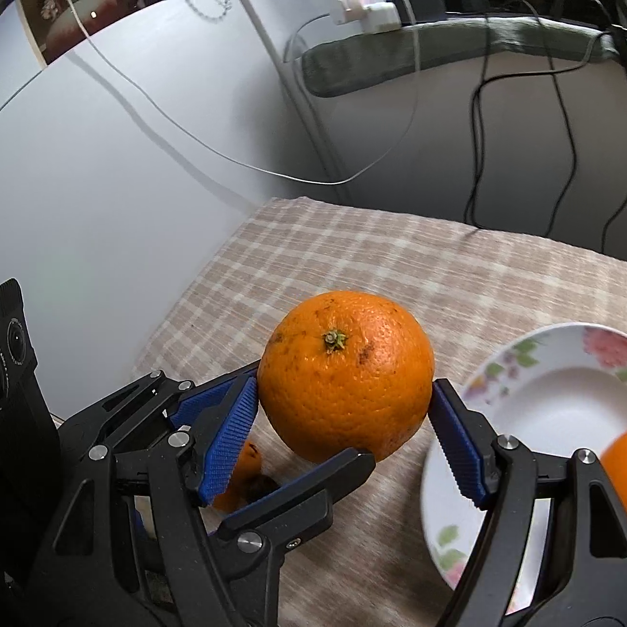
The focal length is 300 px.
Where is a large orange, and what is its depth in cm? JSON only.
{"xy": [347, 369], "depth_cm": 9.3}
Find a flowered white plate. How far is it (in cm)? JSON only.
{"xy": [569, 386], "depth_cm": 14.0}
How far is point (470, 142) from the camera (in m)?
0.315
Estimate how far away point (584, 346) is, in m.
0.137
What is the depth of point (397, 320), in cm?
10.9
